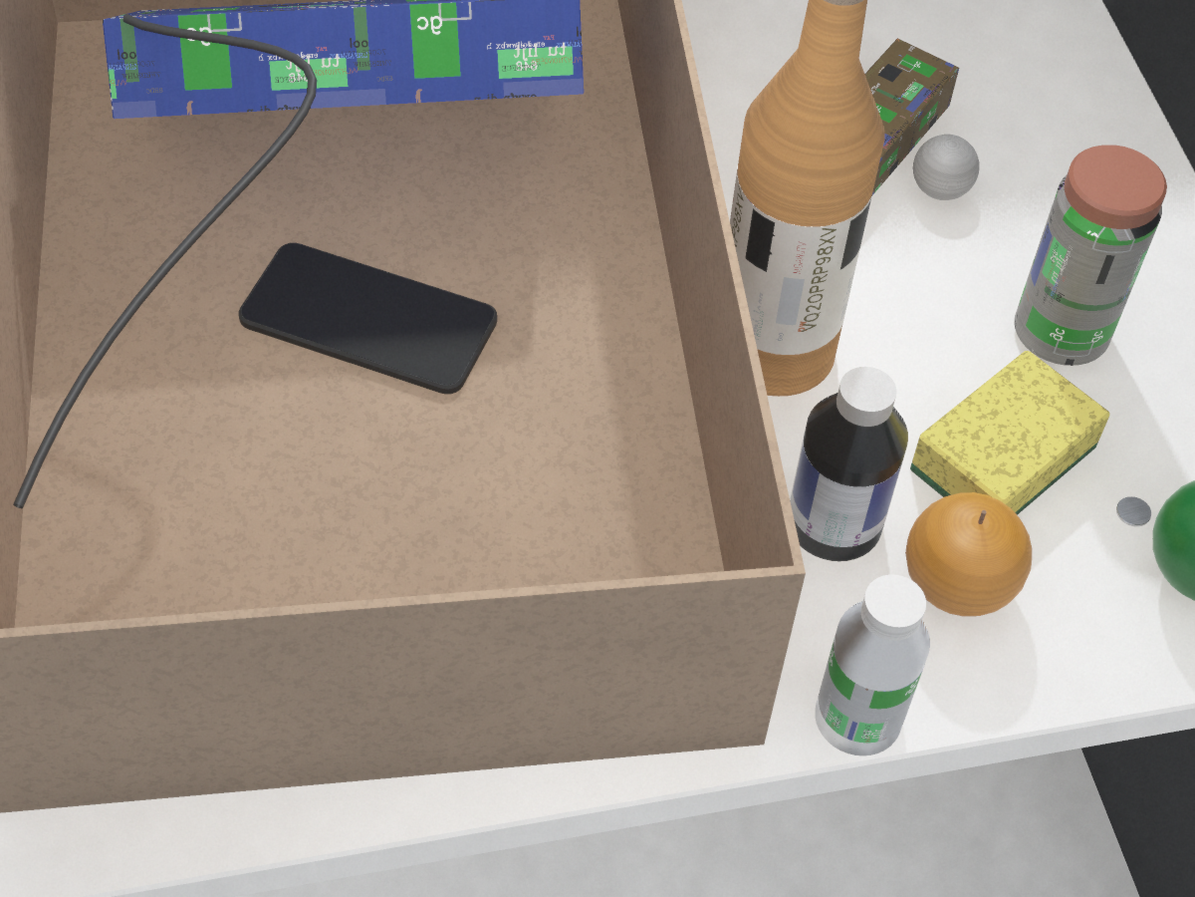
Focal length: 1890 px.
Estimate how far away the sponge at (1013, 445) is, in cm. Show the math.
Real size ≈ 6.9 cm
Edge pixels: (970, 395), (1049, 487)
Size in pixels = sqrt((1049 - 970)^2 + (487 - 395)^2) = 121 px
Distance = focal length * real size / size in pixels = 1890 * 6.9 / 121 = 107.8 cm
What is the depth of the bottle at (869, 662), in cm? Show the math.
Real size ≈ 4.6 cm
Edge pixels: (830, 649), (918, 679)
Size in pixels = sqrt((918 - 830)^2 + (679 - 649)^2) = 93 px
Distance = focal length * real size / size in pixels = 1890 * 4.6 / 93 = 93.5 cm
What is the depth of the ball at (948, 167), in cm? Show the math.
Real size ≈ 4.1 cm
Edge pixels: (913, 167), (978, 167)
Size in pixels = 978 - 913 = 65 px
Distance = focal length * real size / size in pixels = 1890 * 4.1 / 65 = 119.2 cm
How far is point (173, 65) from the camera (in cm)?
108.9
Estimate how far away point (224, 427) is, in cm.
110.9
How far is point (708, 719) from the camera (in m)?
0.97
